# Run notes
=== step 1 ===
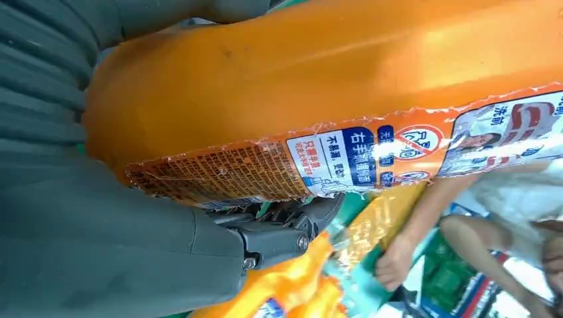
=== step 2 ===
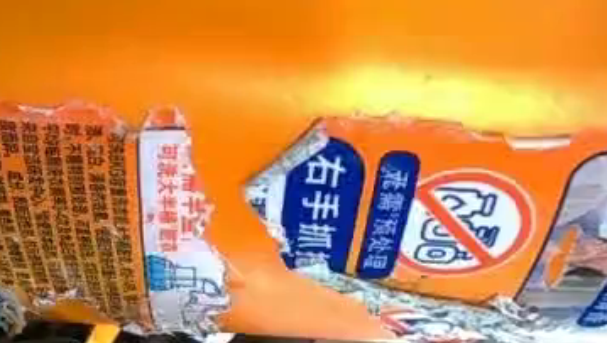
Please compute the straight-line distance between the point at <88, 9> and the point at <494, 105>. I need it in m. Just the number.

0.053

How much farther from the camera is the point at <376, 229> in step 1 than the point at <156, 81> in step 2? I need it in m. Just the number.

0.452

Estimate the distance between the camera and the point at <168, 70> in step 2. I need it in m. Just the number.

0.095

